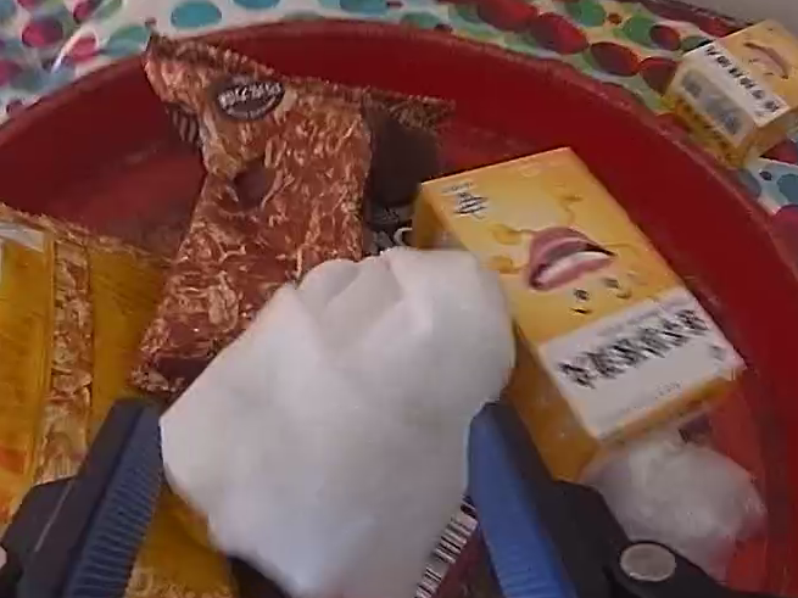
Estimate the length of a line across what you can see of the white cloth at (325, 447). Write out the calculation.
Real span ~ 8.4 cm
Opposite edges: (249, 561), (458, 252)
Apparent span = sqrt((458 - 249)**2 + (561 - 252)**2) = 373 px
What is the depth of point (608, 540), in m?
0.08
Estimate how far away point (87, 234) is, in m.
0.22
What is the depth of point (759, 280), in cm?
23.5
